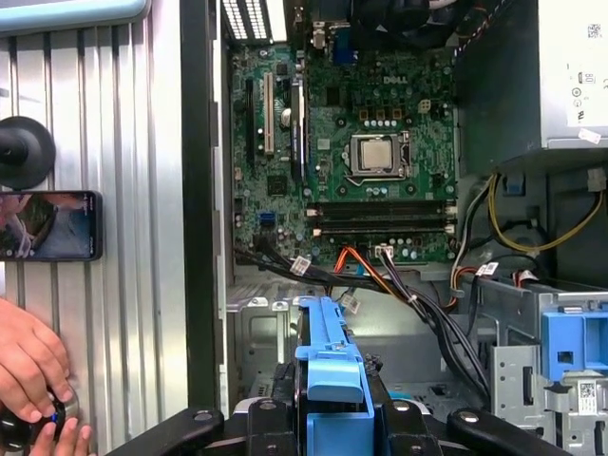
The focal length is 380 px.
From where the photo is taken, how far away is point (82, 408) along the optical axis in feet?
1.41

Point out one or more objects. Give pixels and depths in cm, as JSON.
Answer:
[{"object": "phone", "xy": [47, 225], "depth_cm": 41.8}]

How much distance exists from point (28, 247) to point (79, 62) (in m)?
0.22

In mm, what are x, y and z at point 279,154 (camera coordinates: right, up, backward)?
(-27, 85, -412)

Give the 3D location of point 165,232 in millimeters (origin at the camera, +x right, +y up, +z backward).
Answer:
(-158, 0, -429)

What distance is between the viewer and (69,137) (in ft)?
1.41

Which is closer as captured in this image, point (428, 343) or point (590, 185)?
point (590, 185)

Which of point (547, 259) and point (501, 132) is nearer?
point (501, 132)

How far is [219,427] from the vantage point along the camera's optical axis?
0.334 ft

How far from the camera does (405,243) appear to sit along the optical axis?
1.341 ft

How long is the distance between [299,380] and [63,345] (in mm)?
414

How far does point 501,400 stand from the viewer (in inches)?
10.49

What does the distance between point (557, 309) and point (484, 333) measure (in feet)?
0.53

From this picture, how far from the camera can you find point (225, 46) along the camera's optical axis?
0.40 meters

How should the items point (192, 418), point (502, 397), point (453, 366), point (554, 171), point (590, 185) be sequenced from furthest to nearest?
1. point (554, 171)
2. point (590, 185)
3. point (453, 366)
4. point (502, 397)
5. point (192, 418)

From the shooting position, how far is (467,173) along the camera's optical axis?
0.40 m

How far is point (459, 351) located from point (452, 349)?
0.104 feet

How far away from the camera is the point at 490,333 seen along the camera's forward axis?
1.371ft
